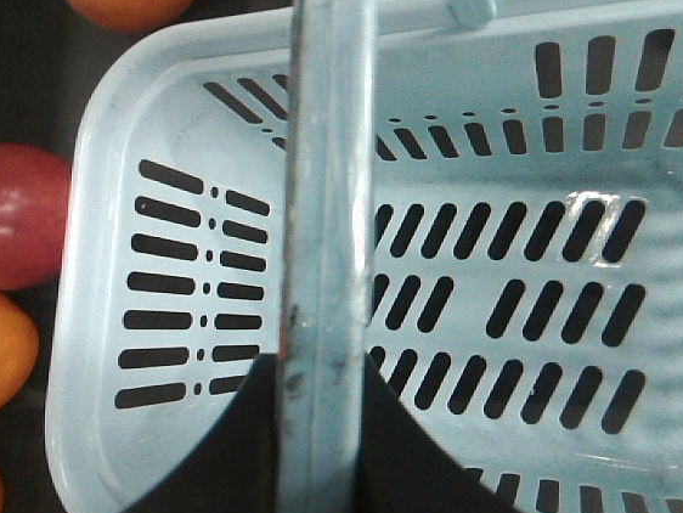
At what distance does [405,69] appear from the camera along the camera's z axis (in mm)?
222

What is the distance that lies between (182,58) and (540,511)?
0.241 m

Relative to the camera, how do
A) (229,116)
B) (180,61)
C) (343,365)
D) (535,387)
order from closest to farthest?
(343,365) → (180,61) → (229,116) → (535,387)

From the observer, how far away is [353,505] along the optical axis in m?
0.068

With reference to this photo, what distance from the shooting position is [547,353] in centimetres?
29.8

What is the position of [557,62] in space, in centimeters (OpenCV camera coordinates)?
(7.5, -6.7, 21.3)

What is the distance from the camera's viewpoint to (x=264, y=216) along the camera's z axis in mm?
331

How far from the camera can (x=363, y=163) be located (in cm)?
8.6

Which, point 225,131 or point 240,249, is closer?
point 225,131

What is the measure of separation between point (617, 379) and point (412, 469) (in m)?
0.243

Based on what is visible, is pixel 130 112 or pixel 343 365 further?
pixel 130 112

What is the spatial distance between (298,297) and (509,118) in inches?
7.73

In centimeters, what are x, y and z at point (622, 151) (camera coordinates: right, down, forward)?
(12.6, -4.7, 27.8)

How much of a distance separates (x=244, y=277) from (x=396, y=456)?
0.247 metres

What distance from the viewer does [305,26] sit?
3.39 inches

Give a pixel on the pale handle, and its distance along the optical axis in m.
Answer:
[326, 159], 0.085 m

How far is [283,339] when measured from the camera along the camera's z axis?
0.279ft

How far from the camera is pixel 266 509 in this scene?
0.067 m
